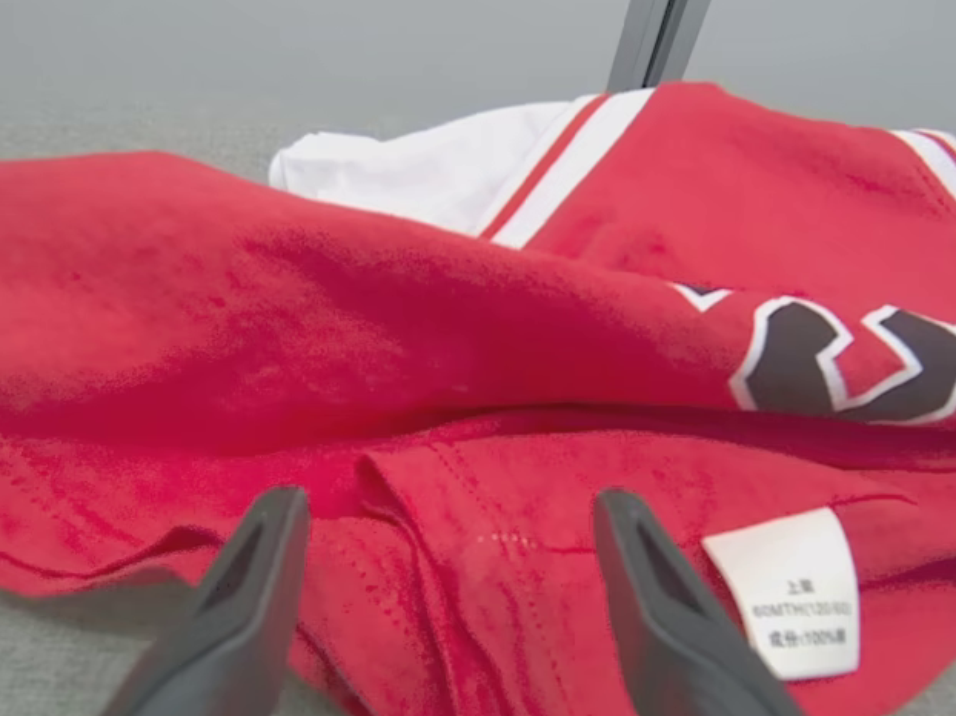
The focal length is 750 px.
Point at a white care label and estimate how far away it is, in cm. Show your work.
Position in the image: (780, 560)
Opposite edges: (769, 522), (810, 678)
Span in the image = √((810 − 769)² + (678 − 522)²) = 161 px
Real span ≈ 2.9 cm
Distance from the camera = focal length × real span / span in the image = 750 × 2.9 / 161 = 13.5 cm
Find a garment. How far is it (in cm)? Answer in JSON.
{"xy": [678, 294], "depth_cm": 14.4}
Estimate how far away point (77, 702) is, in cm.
12.2
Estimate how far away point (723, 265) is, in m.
0.168
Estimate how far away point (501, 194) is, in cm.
18.5
